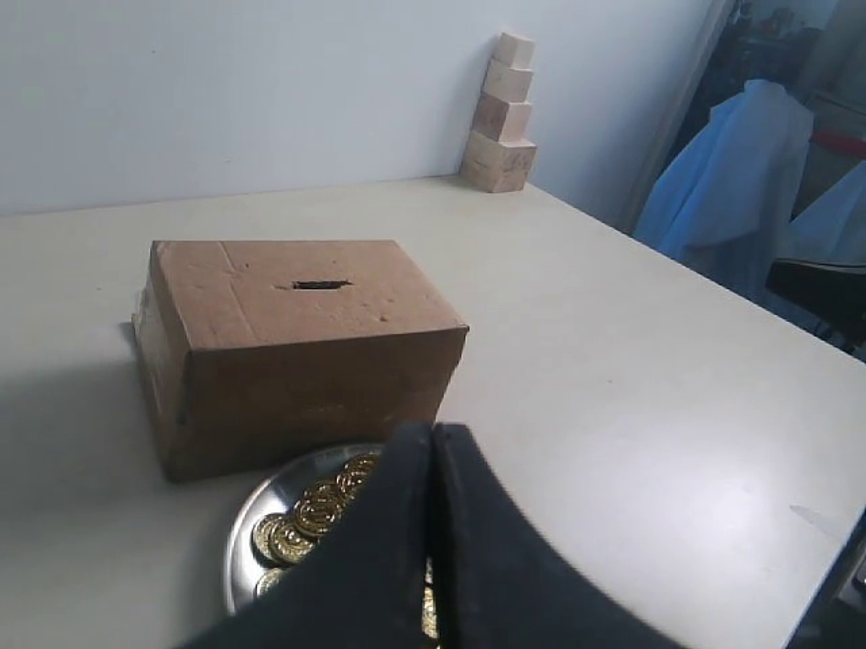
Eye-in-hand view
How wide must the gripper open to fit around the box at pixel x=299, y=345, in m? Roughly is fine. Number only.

0.16

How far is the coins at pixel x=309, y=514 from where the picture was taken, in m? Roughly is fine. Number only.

0.41

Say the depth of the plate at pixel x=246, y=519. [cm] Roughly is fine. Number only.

40

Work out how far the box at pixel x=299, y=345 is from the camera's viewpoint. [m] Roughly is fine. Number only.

0.41

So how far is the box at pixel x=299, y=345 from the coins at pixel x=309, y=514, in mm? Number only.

105

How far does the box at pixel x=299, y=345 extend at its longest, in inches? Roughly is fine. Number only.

9

